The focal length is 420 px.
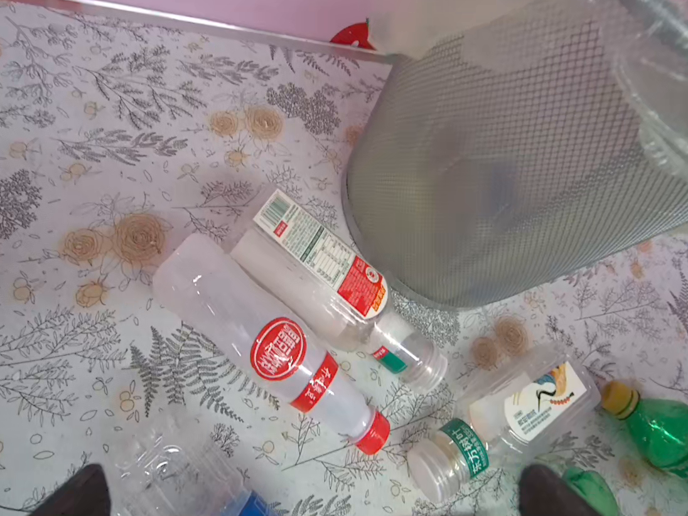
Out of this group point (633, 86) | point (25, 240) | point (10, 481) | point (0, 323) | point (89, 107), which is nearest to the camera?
point (633, 86)

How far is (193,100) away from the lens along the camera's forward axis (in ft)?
1.354

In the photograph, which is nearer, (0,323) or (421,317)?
(0,323)

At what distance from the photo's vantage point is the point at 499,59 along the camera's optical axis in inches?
8.30

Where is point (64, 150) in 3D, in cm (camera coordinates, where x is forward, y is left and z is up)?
(34.6, 24.2, 8.7)

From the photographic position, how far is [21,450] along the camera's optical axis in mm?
264

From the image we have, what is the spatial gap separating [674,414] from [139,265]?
0.503 meters

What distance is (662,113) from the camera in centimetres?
17.9

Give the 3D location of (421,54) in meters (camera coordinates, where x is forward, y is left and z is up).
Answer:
(0.257, -0.046, 0.116)

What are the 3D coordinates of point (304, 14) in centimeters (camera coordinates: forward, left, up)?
(50.1, 5.0, 27.6)

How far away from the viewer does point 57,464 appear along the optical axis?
0.268 m

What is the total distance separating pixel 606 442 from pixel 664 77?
381 millimetres

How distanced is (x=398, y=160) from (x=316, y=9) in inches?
10.93

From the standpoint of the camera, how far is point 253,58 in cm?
46.2

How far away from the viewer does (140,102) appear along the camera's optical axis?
390mm

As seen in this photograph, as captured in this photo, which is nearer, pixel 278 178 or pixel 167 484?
pixel 167 484

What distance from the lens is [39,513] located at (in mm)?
75

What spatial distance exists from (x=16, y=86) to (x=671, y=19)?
45.7 centimetres

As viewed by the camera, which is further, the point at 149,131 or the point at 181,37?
the point at 181,37

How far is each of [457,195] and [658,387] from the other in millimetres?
376

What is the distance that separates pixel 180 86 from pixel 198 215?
5.47 inches

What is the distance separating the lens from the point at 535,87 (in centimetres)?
20.8

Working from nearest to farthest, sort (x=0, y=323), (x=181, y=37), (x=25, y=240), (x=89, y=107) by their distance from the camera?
(x=0, y=323) → (x=25, y=240) → (x=89, y=107) → (x=181, y=37)
